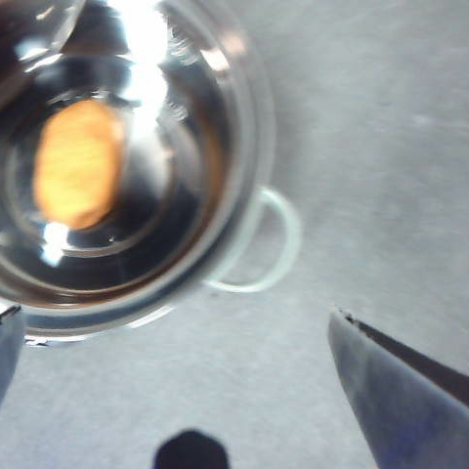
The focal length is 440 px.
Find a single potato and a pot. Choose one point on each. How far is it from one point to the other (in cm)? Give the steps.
Single potato: at (81, 161), depth ≈ 28.6 cm
Pot: at (251, 117), depth ≈ 27.7 cm
Gap across the image ≈ 11.2 cm
Depth gap = 28.6 − 27.7 = 0.9 cm
Straight-line distance = √(gap across the image² + depth gap²) = √(11.2² + 0.9²) = 11.2 cm
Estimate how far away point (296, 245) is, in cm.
40.3
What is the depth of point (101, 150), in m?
0.290
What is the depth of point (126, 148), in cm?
35.1
